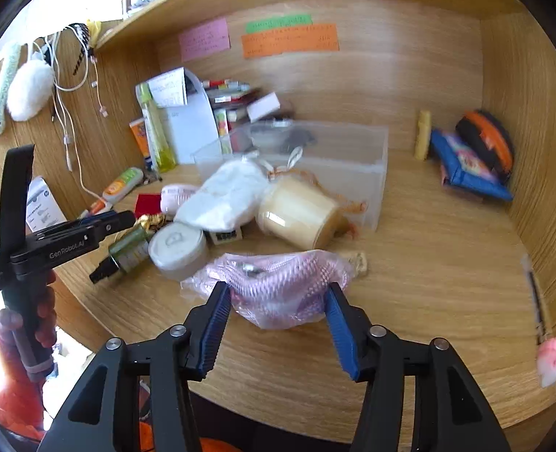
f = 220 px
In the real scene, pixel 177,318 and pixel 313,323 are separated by 0.121 m, point to point.
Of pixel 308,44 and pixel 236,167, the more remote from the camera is pixel 308,44.
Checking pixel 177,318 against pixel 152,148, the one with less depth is pixel 177,318.
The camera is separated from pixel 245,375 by 0.135 m.
